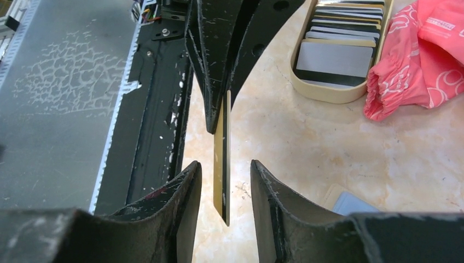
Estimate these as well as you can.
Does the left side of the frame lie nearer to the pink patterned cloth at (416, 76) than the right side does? No
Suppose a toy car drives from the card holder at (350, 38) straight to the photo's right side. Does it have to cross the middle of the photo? No
